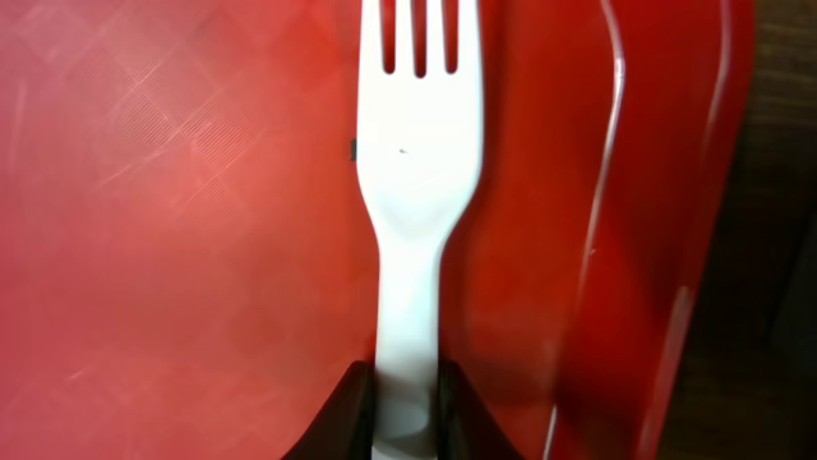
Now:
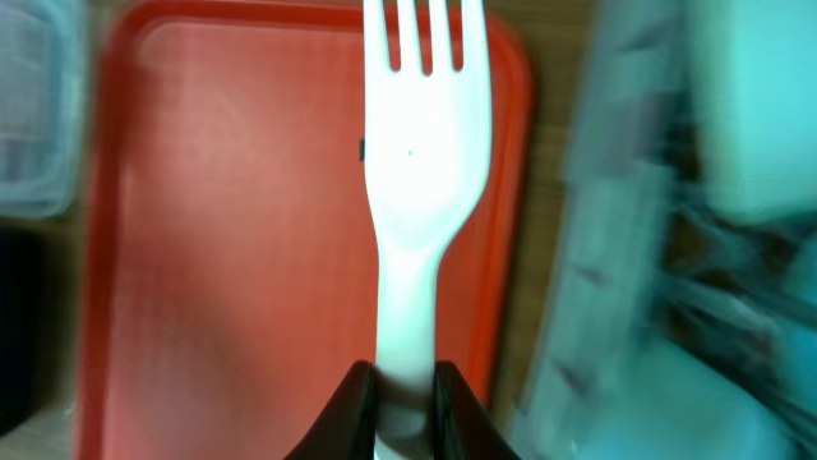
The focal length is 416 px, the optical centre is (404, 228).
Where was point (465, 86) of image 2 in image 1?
moved
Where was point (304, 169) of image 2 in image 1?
[40, 313]
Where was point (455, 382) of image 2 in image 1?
on the gripper
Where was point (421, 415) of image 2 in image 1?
moved
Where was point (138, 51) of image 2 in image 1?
out of view
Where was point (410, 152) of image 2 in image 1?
moved
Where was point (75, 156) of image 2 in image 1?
out of view
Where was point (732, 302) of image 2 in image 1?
out of view
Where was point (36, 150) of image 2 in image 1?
out of view
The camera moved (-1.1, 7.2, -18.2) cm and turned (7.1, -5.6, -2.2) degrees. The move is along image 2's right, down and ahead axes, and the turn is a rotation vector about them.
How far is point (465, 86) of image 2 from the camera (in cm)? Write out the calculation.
Match in image 1: it moved, so can't triangulate
Depth: about 9.3 cm
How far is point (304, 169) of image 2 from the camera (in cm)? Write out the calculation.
Match in image 1: (40, 313)
Lens distortion: small
Corrected for the turn = (40, 313) rotated by (-7.1, 5.6, 2.2) degrees = (93, 347)
Parallax in x = 93 - 304 = -211 px
Pixels from centre = 93 - 404 = -311 px
Depth = (focal length * move right - pixels from centre * move ahead) / parallax = (416 * (-1.1) - (-311) * (-18.2)) / (-211) = (-457.6 - 5660.2) / (-211) = -6117.8 / (-211) = 29.0 cm
